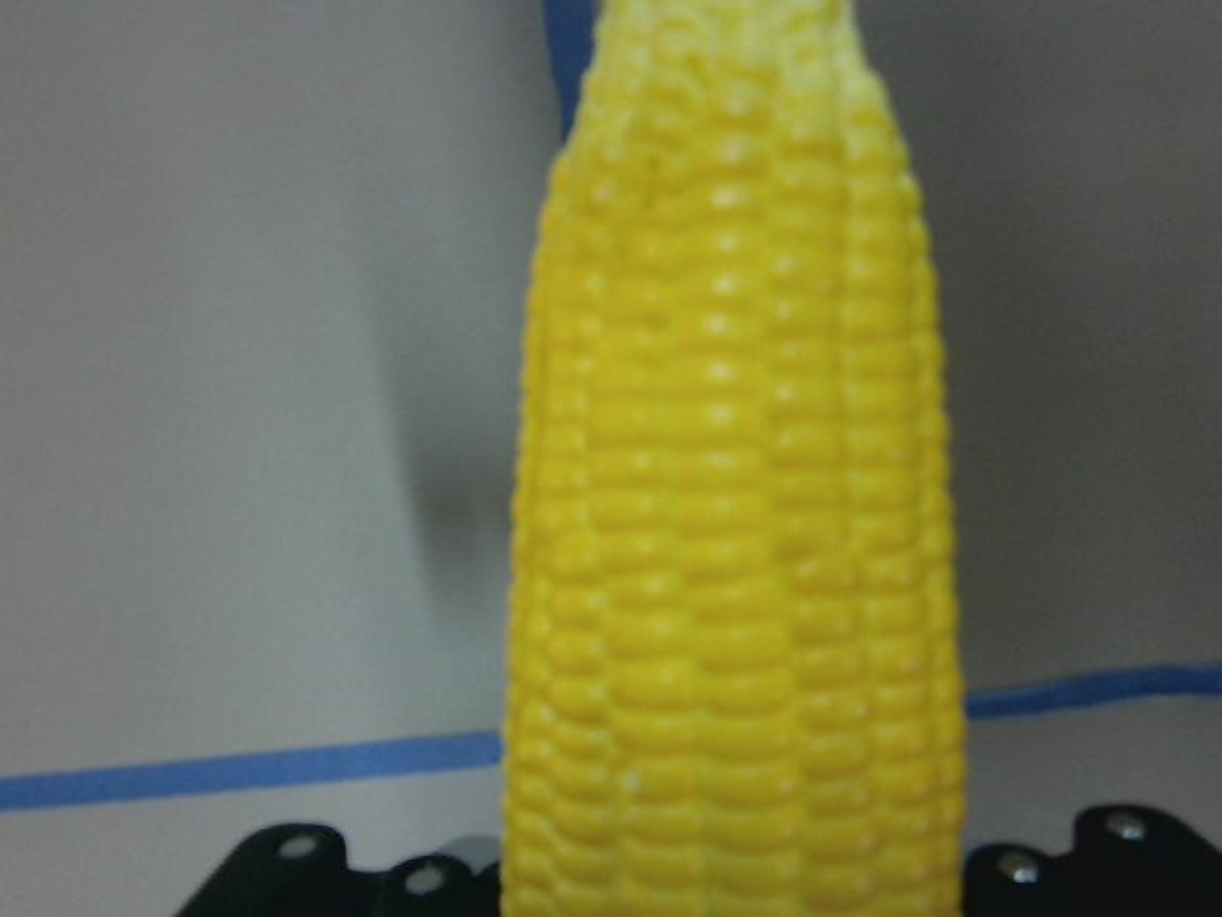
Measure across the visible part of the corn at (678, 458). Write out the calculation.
True size ~ 5.1 cm
Edge pixels: (520, 458), (946, 458)
Size in pixels = 946 - 520 = 426 px
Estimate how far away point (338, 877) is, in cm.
10.9
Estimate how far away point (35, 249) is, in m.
0.215
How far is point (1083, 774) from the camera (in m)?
0.229
